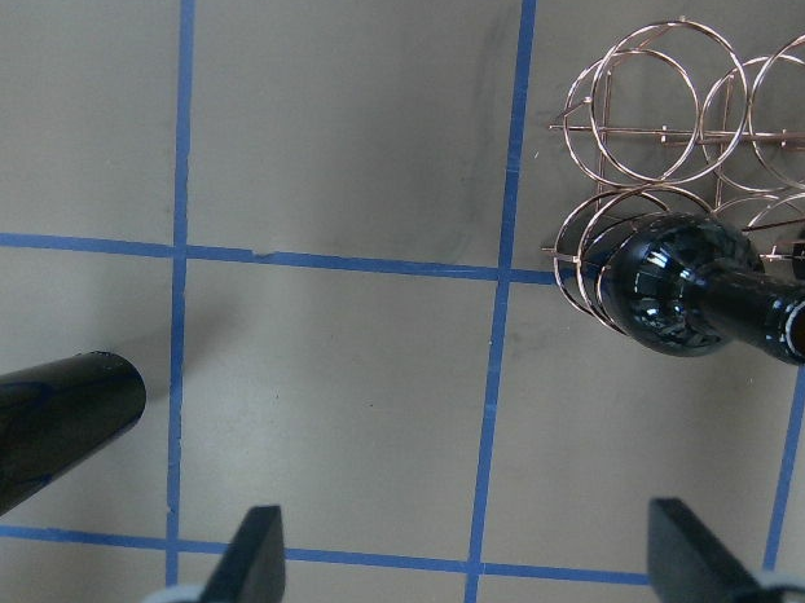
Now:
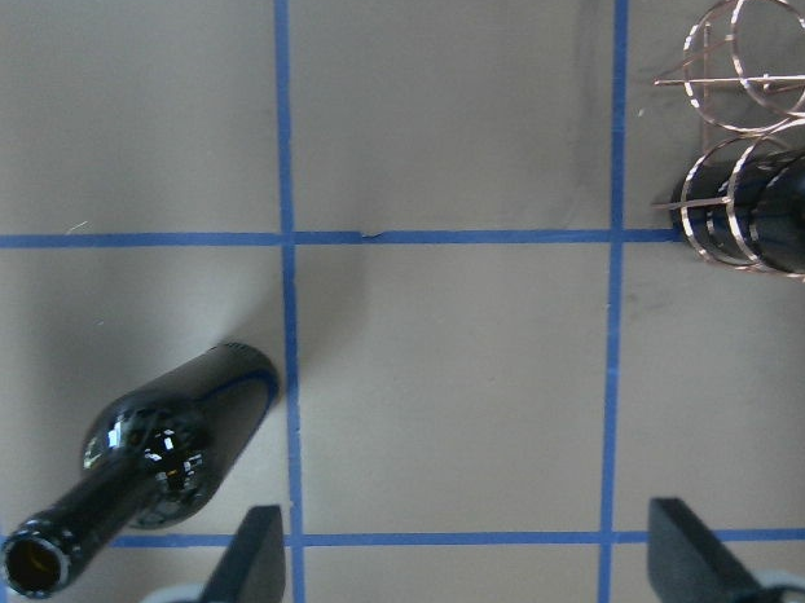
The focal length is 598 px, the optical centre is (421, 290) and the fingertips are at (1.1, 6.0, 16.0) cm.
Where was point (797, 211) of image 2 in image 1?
[622, 280]
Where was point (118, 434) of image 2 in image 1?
out of view
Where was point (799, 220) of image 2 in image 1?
[623, 289]
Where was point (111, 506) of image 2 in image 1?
out of view
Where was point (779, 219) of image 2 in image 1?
[611, 285]
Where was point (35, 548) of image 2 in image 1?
out of view
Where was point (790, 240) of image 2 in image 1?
[617, 307]
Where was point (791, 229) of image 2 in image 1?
[618, 296]
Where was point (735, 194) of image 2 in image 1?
[584, 254]
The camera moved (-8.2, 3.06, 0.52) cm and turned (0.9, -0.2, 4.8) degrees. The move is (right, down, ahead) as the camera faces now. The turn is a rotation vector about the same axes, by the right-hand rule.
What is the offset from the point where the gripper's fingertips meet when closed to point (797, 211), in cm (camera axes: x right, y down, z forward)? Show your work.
Same point in image 1: (622, 280)
Lens distortion: small
With the camera's turn undone = (622, 280) rotated by (-0.9, 0.2, -4.8) degrees = (623, 272)
Disparity in x = 623 - 797 = -174 px
Pixels from centre = 623 - 421 = 202 px
Depth = (focal length * move right - pixels from centre * move ahead) / disparity = (598 * (-8.2) - 202 * 0.52) / (-174) = (-4903.6 - 105.04) / (-174) = -5008.64 / (-174) = 28.8 cm
Right of the camera = (x - centre x) * depth / focal length = (797 - 421) * 28.8 / 598 = 18.1 cm
Down from the camera = (y - centre y) * depth / focal length = (211 - 290) * 28.8 / 598 = -3.8 cm
Offset = (right, down, depth) - fingertips = (18.1, -3.8, 28.8) - (1.1, 6.0, 16.0) = (17.0, -9.8, 12.8) cm
Between the fingers? no
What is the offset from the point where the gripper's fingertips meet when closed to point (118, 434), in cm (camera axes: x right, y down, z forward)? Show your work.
Same point in image 1: out of view, so can't triangulate
Depth by eye ~ 29.0 cm
Right of the camera = (x - centre x) * depth / focal length = (118 - 421) * 29.0 / 598 = -14.7 cm
Down from the camera = (y - centre y) * depth / focal length = (434 - 290) * 29.0 / 598 = 7.0 cm
Offset = (right, down, depth) - fingertips = (-14.7, 7.0, 29.0) - (1.1, 6.0, 16.0) = (-15.8, 1.0, 13.0) cm
Between the fingers? no
